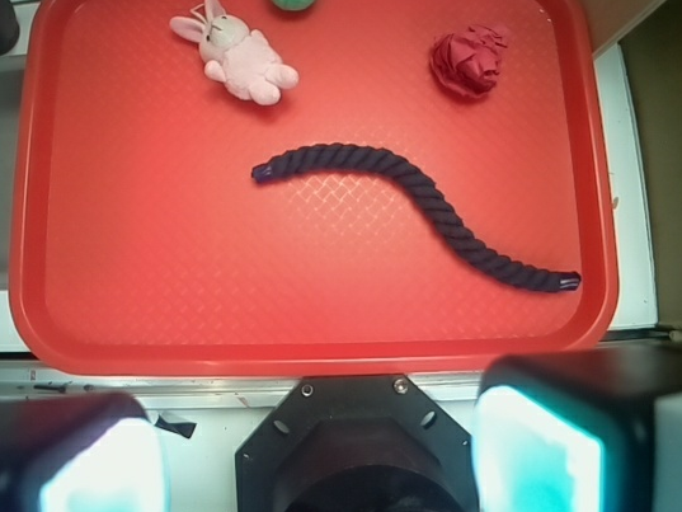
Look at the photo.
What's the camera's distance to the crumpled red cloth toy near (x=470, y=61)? 26.2 cm
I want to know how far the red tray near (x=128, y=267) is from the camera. 27.7 cm
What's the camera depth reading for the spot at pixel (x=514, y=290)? 29.0 cm
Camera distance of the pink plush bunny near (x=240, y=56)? 25.9 cm
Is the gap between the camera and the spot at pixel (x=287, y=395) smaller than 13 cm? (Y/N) N
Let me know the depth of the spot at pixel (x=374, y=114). 29.4 cm
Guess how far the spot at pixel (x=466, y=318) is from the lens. 28.7 cm
